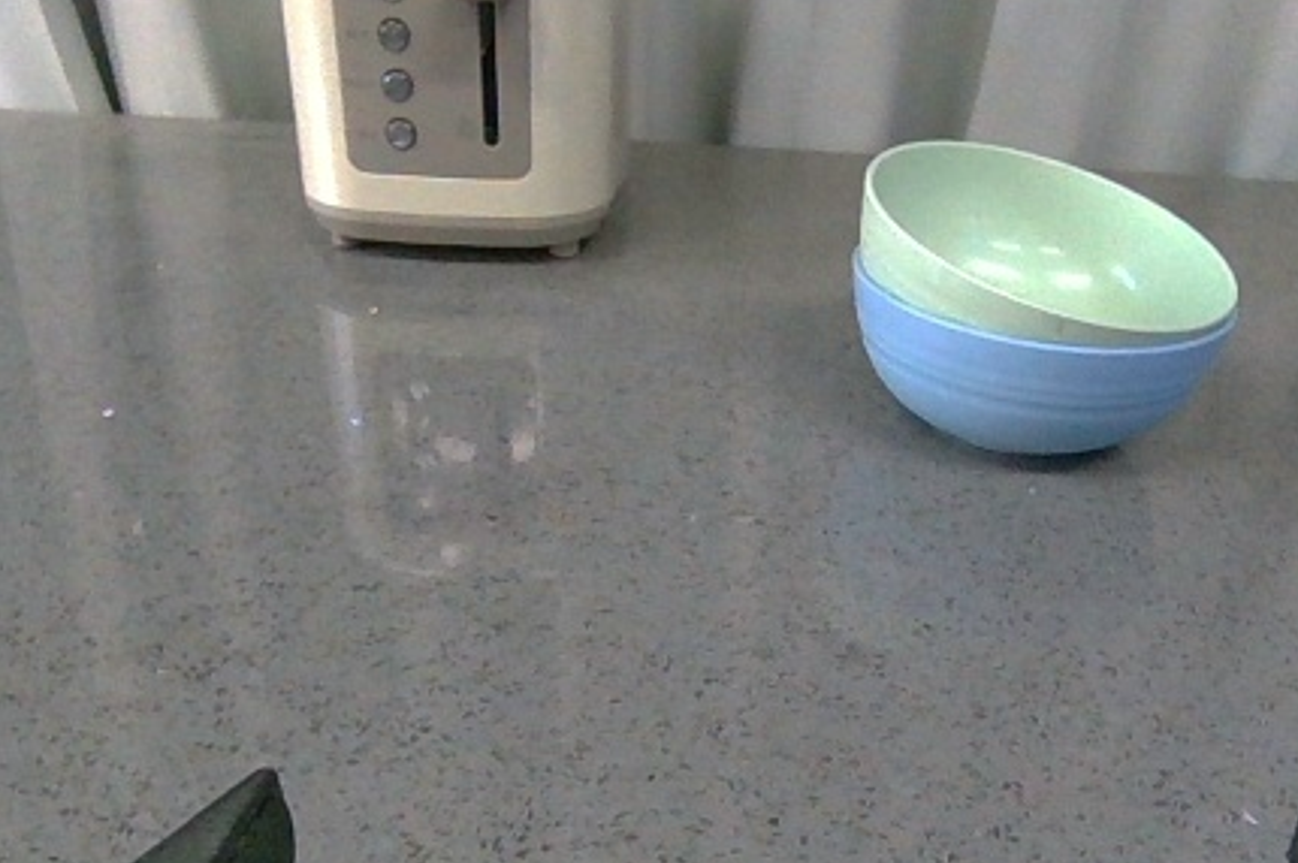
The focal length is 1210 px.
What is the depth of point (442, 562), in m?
0.36
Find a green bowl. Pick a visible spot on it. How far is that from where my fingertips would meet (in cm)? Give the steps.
Where the fingertips would meet: pixel (776, 818), depth: about 10.2 cm
Green bowl: pixel (1009, 242), depth: about 48.1 cm
Forward = object depth - fingertip depth = 48.1 - 10.2 = 37.9 cm
Right of the fingertips: about 12.7 cm
Down from the fingertips: about -15.0 cm
Total distance = sqrt(forward^2 + right^2 + down^2) = sqrt(37.9^2 + 12.7^2 + (-15.0)^2) = 42.7 cm
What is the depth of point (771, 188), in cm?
71.5
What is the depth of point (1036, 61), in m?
0.75
